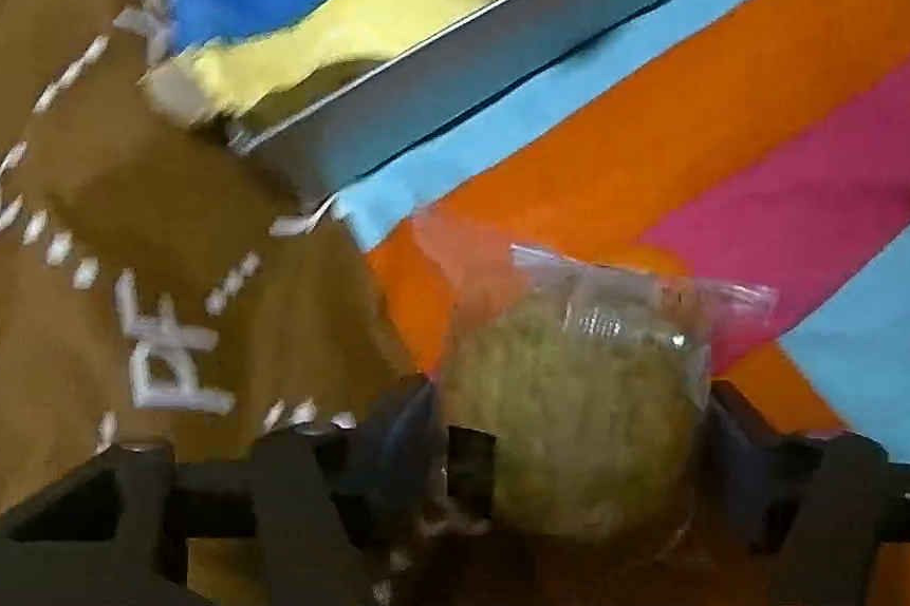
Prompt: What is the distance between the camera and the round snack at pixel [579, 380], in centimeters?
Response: 12.7 cm

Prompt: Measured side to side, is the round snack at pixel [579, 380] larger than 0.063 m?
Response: no

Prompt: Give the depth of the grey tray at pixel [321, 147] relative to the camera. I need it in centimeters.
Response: 20.7 cm

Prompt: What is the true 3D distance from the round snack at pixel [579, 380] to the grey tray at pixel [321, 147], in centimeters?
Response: 11.5 cm

